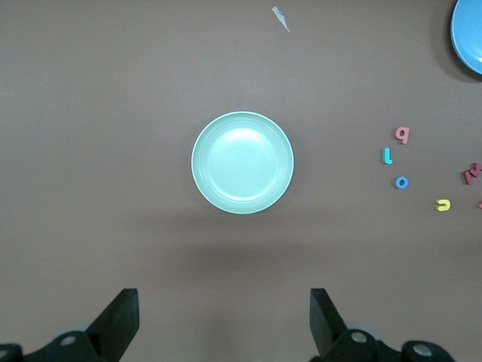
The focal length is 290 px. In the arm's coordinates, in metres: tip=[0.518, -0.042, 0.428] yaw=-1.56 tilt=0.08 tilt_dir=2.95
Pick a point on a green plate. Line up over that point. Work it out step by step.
Green plate: pixel (242, 161)
Going straight down, the gripper lands at: (241, 180)
Gap right in the image ≈ 0.001 m
Gap up in the image ≈ 0.037 m
Image right, in the arm's axes = (cos(yaw), sin(yaw)) = (cos(-1.56), sin(-1.56)) = (0.011, -1.000)
Image up, in the arm's axes = (-sin(yaw), cos(yaw)) = (1.000, 0.011)
Move = gap right × image right + gap up × image up = 0.001 × (0.011, -1.000) + 0.037 × (1.000, 0.011) = (0.037, -0.001) m
Target = tip + move = (0.518, -0.042) + (0.037, -0.001) = (0.555, -0.043) m
Distance to move = √(0.037² + (-0.001)²) = 0.037 m
Lined up before the move (within 0.02 m)? 0.037 ≥ 0.02, so no
